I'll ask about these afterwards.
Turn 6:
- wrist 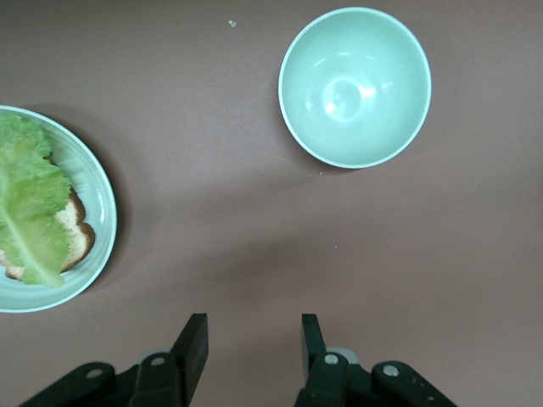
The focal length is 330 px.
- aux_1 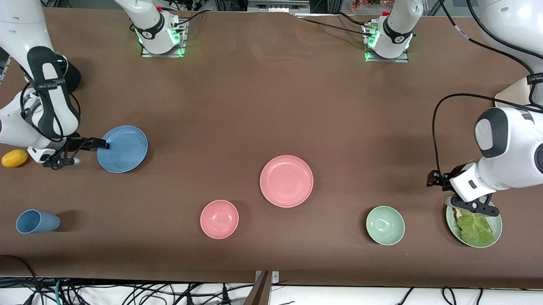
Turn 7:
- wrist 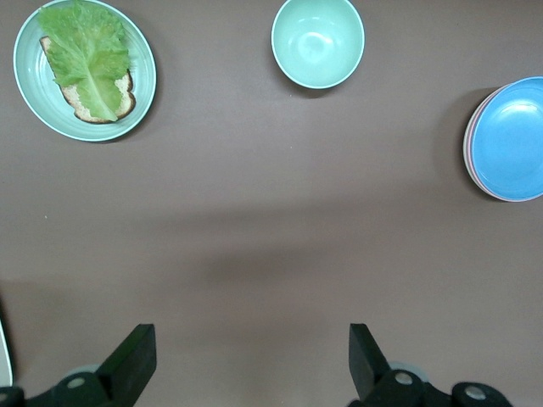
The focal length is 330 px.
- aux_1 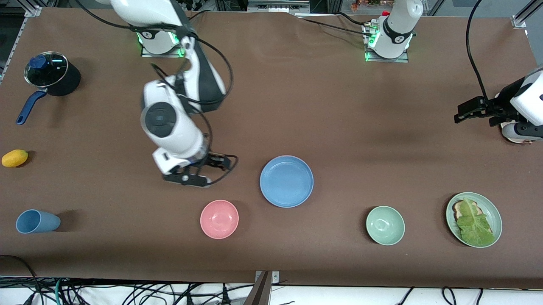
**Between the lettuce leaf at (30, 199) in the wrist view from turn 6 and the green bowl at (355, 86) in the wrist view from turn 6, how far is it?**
Estimated: 0.328 m.

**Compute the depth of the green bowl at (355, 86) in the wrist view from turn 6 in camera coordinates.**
It's 0.326 m away.

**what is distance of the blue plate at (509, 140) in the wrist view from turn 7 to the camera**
The depth is 0.560 m.

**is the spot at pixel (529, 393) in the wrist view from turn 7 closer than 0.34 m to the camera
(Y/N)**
N.

